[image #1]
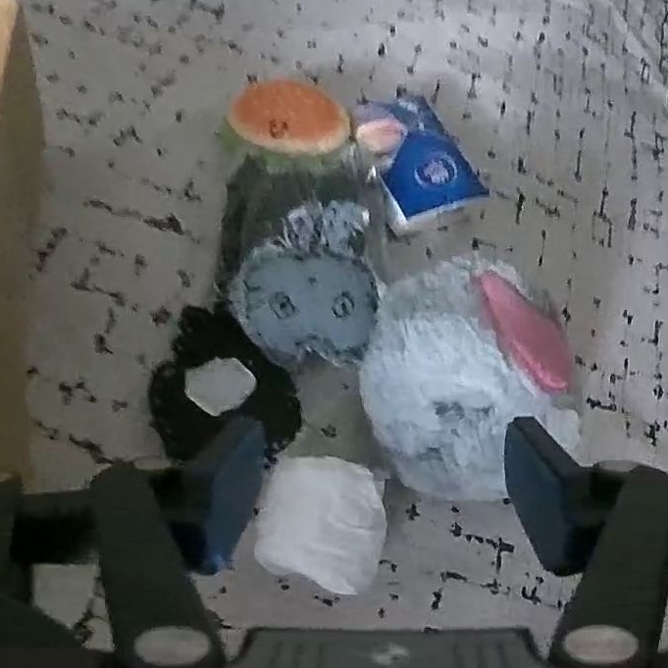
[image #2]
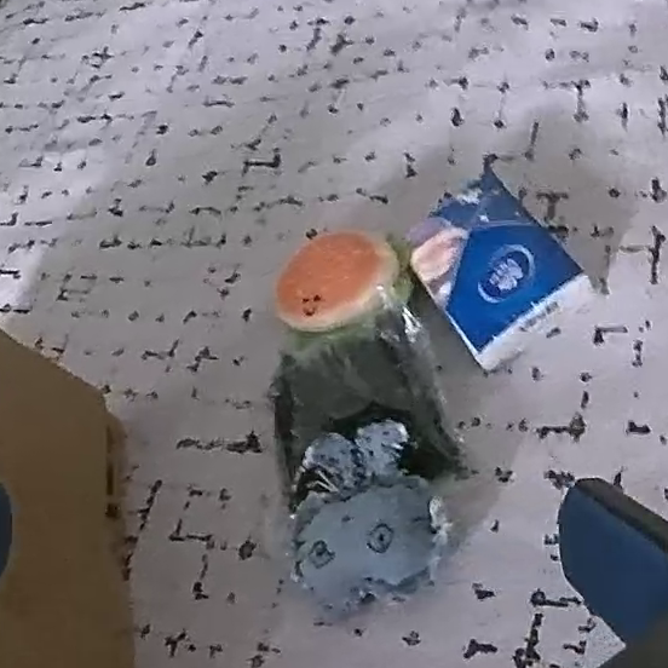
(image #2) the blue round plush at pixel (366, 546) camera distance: 12.0 inches
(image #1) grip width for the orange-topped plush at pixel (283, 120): 2.4 inches
